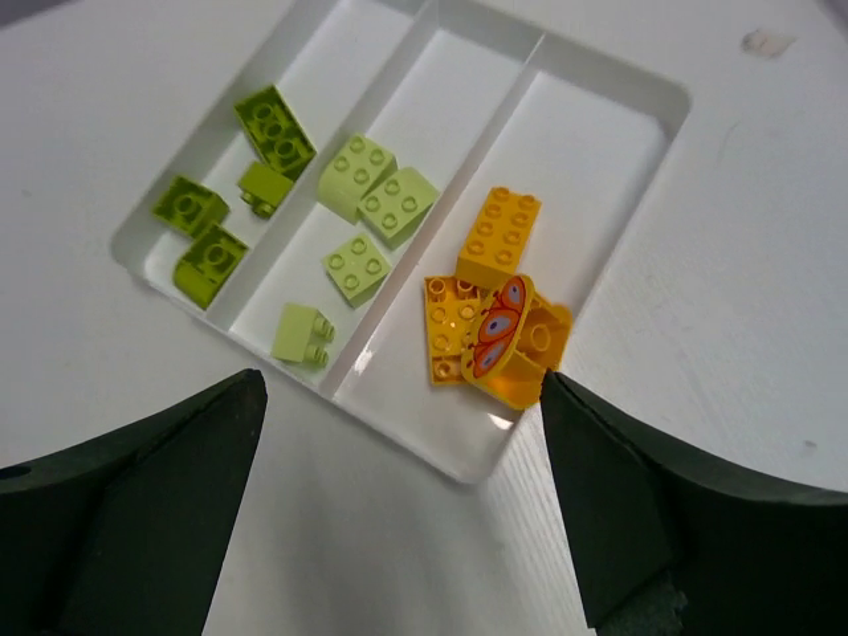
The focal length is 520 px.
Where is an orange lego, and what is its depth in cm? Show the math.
Location: (496, 241)
Edges: (472, 228), (524, 248)
Size in the image = sqrt((524 - 472)^2 + (248 - 228)^2) = 56 px
Actual size ≈ 3.1 cm
Distance = focal length * actual size / size in the image = 520 * 3.1 / 56 = 28.8 cm
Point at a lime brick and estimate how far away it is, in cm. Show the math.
Location: (392, 211)
Edges: (374, 230), (425, 179)
Size in the image = sqrt((425 - 374)^2 + (230 - 179)^2) = 72 px
Actual size ≈ 4.5 cm
Distance = focal length * actual size / size in the image = 520 * 4.5 / 72 = 32.5 cm
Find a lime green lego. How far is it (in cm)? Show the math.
Location: (363, 164)
Edges: (330, 208), (378, 146)
Size in the image = sqrt((378 - 330)^2 + (208 - 146)^2) = 78 px
Actual size ≈ 4.9 cm
Distance = focal length * actual size / size in the image = 520 * 4.9 / 78 = 32.7 cm
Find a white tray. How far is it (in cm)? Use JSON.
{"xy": [481, 100], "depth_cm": 35.1}
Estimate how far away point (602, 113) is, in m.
0.341
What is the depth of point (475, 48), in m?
0.361
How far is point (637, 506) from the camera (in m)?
0.085
